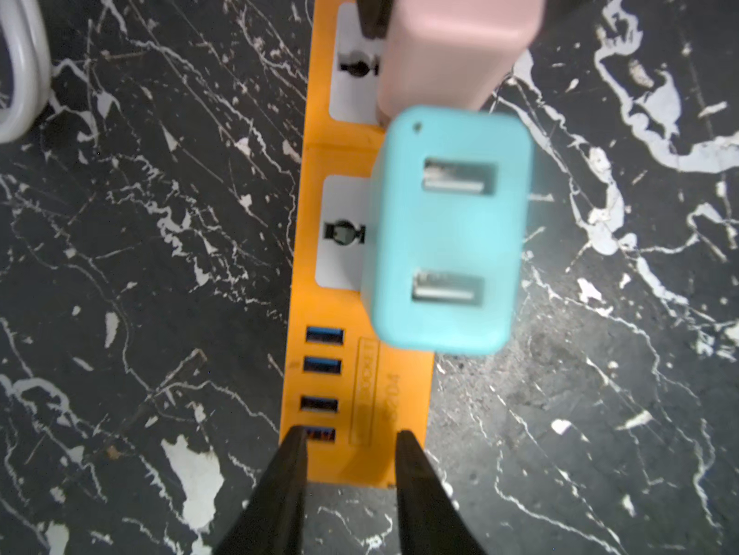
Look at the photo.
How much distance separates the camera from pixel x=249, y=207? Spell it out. Five inches
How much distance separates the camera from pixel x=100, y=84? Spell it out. Five inches
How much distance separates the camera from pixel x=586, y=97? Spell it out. Five inches
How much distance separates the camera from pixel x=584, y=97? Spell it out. Five inches
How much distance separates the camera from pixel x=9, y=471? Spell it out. Five inches
